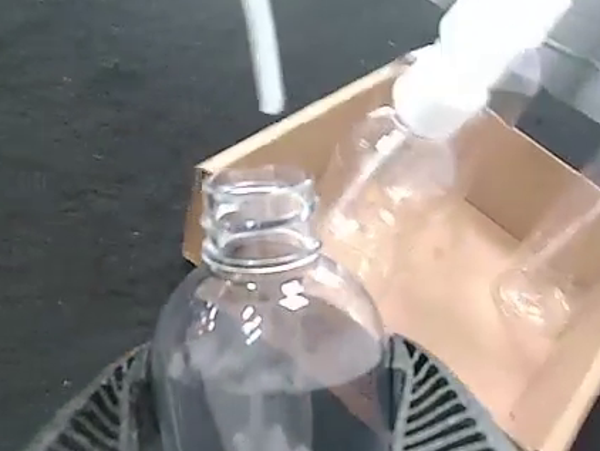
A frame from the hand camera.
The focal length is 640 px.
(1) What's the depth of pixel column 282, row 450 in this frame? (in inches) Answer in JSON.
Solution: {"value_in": 4.2}
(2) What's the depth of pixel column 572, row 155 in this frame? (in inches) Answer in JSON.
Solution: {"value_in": 15.2}
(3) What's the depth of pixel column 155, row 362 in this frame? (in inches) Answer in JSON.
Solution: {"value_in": 4.6}
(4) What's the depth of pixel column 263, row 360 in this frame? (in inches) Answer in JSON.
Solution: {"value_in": 4.2}
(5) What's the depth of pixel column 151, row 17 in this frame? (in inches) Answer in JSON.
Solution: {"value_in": 14.2}
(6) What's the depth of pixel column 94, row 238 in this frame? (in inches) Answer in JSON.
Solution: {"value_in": 10.1}
